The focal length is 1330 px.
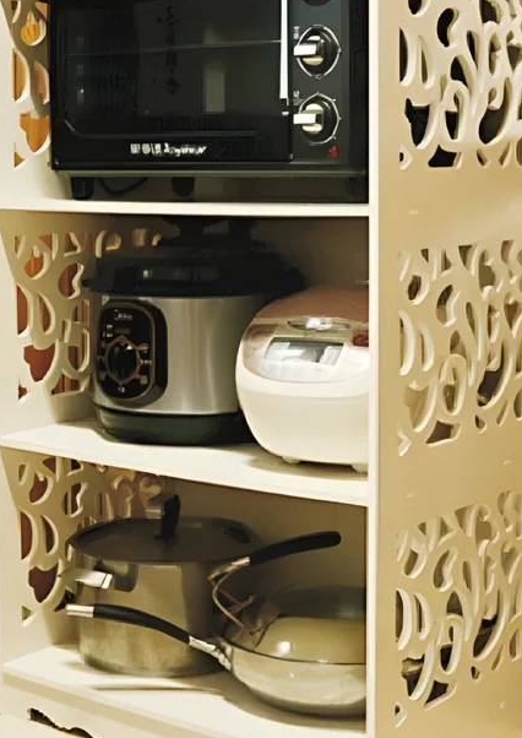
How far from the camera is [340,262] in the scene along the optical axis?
191cm

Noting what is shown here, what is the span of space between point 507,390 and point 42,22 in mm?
860

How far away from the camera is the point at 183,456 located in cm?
169

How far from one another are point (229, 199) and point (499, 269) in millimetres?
485

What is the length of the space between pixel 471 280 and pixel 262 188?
440 millimetres

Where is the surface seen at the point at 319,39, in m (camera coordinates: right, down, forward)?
(0.07, -0.37, 1.49)

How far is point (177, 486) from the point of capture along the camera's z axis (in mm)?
2137

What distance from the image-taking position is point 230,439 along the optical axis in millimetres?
1748

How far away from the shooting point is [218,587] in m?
1.80

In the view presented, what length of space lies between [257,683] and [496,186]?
2.21 feet

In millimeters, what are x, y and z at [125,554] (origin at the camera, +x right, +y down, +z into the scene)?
(-182, 250, 1813)

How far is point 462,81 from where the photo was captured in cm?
163

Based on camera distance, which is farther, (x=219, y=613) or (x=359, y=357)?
(x=219, y=613)

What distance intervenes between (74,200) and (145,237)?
12.2 inches

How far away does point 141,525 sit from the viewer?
192 cm

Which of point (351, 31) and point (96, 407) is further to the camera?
point (96, 407)

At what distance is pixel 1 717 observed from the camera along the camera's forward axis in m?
1.87

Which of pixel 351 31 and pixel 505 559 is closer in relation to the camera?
pixel 351 31

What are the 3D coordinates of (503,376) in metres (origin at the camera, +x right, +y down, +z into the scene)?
(0.30, 0.01, 1.67)

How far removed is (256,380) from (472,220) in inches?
12.6

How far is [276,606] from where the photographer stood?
1746 millimetres
